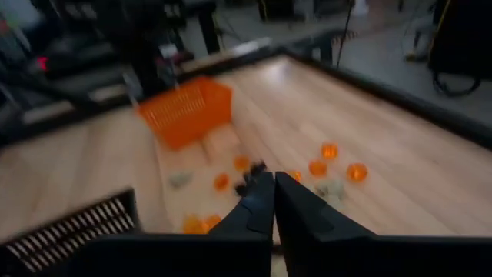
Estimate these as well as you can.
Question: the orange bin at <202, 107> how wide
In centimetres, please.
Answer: 14.6

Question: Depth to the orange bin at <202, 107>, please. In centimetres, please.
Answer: 42.0

